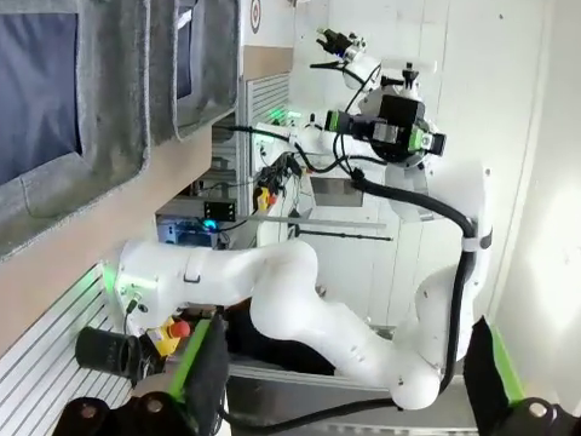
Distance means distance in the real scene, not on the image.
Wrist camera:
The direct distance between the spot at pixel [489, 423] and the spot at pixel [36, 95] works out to 45.4cm.
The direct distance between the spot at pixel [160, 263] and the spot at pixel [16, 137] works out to 51.2cm.
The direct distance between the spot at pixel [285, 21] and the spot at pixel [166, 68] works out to 197.3cm.
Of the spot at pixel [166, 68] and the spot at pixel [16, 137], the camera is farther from the spot at pixel [166, 68].
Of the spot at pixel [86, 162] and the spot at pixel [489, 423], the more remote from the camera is the spot at pixel [86, 162].
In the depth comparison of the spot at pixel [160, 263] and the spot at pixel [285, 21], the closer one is the spot at pixel [160, 263].
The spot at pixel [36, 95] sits 38.1cm from the camera.
